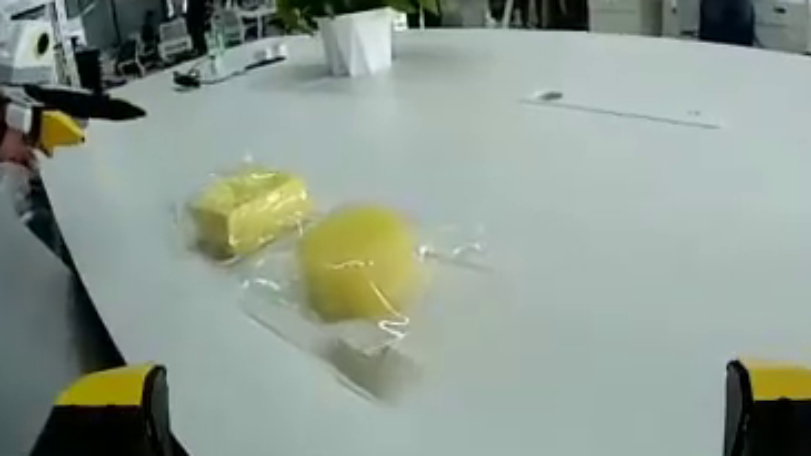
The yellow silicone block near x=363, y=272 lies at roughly 10.4 inches from the camera.
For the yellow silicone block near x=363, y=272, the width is 2.9 inches.
